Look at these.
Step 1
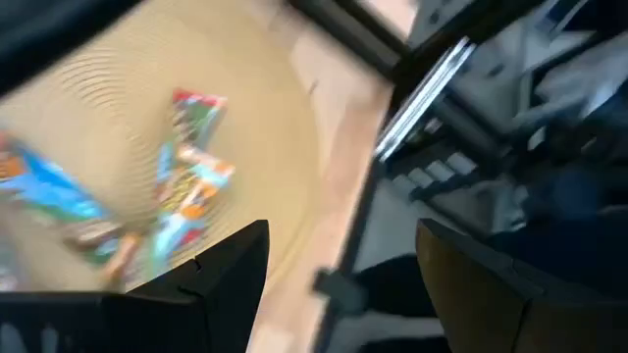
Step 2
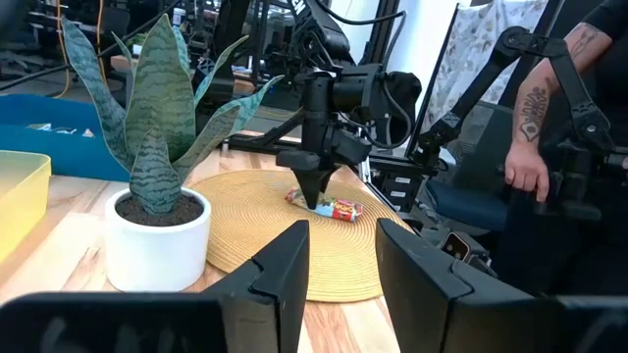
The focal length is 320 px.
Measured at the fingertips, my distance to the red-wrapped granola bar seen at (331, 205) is 42.6 cm.
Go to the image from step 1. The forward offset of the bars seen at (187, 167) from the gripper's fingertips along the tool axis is 12.6 cm.
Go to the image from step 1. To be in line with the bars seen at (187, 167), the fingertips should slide 10.6 cm to the left.
